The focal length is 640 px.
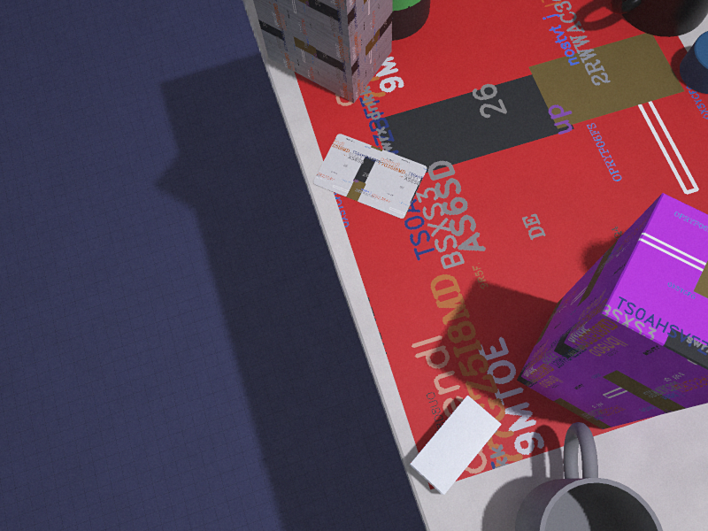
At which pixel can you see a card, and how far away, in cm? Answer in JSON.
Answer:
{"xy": [370, 175], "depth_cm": 55.6}

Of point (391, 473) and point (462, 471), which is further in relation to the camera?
point (391, 473)

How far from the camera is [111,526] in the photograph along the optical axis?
3.524 feet

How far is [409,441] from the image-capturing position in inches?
19.06

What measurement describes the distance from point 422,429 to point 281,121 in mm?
948

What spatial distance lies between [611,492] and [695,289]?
7.33 inches

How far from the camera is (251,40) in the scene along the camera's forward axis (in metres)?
1.381

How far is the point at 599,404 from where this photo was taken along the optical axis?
0.430 metres

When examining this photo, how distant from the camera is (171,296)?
120.1 cm

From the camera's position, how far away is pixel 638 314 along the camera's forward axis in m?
0.300

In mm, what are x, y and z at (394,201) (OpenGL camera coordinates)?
(34, 55, -547)

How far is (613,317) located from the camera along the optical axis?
300 mm

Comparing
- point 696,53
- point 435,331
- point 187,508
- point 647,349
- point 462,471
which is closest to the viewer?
point 647,349

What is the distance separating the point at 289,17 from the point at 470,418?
345 mm

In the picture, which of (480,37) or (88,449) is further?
(88,449)

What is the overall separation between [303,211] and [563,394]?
849mm

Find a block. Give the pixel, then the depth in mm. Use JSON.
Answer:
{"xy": [455, 445], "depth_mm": 460}

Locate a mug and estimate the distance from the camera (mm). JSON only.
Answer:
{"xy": [584, 500], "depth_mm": 461}

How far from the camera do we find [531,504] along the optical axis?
435 mm

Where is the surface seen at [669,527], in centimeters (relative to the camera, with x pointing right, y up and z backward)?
(22.5, -18.7, -45.7)

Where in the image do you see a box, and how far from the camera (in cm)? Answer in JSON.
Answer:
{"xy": [632, 325], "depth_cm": 29.9}
